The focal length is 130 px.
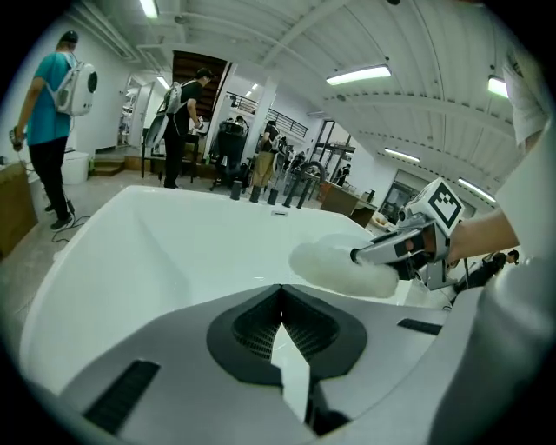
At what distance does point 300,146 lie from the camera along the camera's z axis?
27.911 feet

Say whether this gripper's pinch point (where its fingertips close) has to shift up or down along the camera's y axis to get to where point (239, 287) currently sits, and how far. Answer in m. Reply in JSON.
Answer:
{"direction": "down", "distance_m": 0.321}

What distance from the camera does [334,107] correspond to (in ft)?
9.108

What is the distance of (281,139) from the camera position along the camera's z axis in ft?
7.368

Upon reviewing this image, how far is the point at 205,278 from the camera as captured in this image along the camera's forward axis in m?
0.623

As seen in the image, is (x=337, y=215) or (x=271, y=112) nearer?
(x=337, y=215)

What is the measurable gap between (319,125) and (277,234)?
9696mm

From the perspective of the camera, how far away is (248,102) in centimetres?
605.0

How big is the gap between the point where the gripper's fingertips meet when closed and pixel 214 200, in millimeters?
545

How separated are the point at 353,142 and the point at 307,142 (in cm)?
324.3

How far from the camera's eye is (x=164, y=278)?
17.37 inches

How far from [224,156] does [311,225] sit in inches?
71.40

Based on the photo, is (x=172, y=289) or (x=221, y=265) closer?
(x=172, y=289)

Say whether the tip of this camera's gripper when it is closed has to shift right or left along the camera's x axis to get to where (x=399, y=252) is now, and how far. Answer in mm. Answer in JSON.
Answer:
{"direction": "right", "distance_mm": 156}

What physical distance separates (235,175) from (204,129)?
2.032 m

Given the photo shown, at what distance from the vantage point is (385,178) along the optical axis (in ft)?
14.863

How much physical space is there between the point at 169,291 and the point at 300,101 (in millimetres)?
10666

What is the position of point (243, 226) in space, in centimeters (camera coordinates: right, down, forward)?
(-18.0, 1.9, 65.0)

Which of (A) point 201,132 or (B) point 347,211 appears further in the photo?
(A) point 201,132

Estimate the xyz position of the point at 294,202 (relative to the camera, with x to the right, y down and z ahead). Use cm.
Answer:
(34.8, -46.5, 305.9)

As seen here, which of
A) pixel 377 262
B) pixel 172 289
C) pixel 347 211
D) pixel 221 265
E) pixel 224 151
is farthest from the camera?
pixel 224 151

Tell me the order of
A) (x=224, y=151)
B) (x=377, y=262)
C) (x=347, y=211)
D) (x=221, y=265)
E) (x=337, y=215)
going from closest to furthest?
(x=377, y=262)
(x=221, y=265)
(x=337, y=215)
(x=347, y=211)
(x=224, y=151)

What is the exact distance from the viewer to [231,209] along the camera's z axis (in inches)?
23.28

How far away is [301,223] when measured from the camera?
2.723ft

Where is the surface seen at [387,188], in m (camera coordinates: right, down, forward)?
(4.537, -1.443, 4.474)

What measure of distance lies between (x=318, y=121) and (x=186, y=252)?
33.523 feet

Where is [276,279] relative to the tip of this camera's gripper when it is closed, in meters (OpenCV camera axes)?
(-0.026, 0.334, 0.740)
